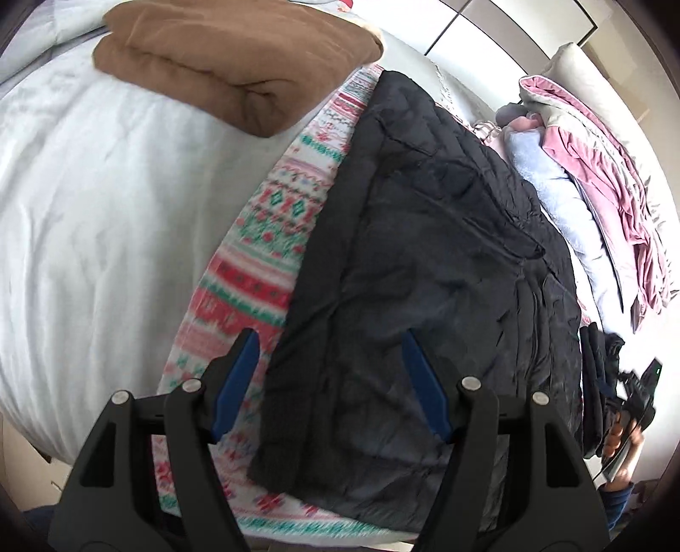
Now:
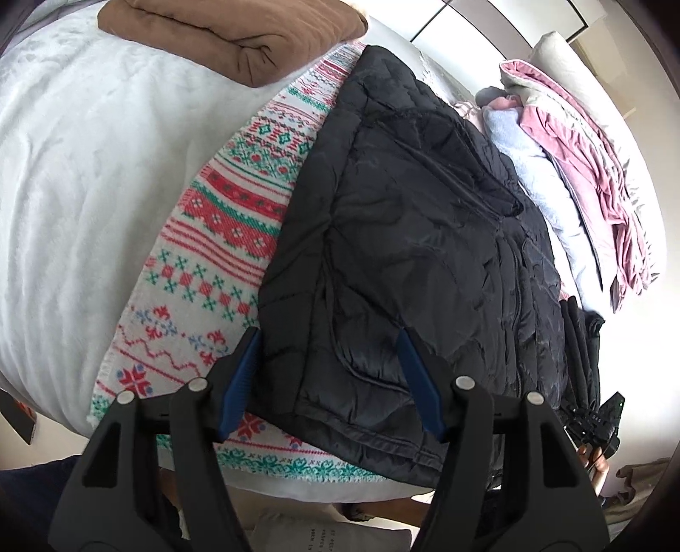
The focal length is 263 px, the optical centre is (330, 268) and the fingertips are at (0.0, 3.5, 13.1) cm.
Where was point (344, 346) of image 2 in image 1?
[344, 434]
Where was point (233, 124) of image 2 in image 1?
[242, 191]
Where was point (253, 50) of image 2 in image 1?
[259, 96]
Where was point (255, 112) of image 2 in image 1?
[266, 175]
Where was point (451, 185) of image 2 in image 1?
[472, 234]
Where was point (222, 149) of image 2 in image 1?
[231, 229]
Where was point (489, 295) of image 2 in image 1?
[503, 352]
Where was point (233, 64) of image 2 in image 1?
[238, 111]
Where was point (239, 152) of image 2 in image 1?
[249, 231]
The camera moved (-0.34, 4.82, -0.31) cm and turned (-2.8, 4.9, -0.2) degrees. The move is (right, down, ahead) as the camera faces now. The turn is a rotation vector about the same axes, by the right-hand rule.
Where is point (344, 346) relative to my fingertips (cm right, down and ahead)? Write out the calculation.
Match in image 1: (344, 434)
Lens distortion: too large to triangulate
Estimated depth ~ 11.6 cm
Right of the camera ~ 0.6 cm
Down from the camera ~ 3.6 cm
From the fingertips = (right, down, depth) - fingertips = (0.6, 3.6, 11.6) - (0.0, 3.5, 13.1) = (0.6, 0.1, -1.5) cm
Is that point where the fingertips would close? yes
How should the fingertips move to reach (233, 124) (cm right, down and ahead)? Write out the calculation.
Match in image 1: (242, 191)
Lens distortion: too large to triangulate
Estimated depth ~ 17.5 cm
Right of the camera ~ -7.7 cm
Down from the camera ~ -11.4 cm
From the fingertips = (right, down, depth) - fingertips = (-7.7, -11.4, 17.5) - (0.0, 3.5, 13.1) = (-7.7, -14.9, 4.4) cm
Is that point where the fingertips would close? no
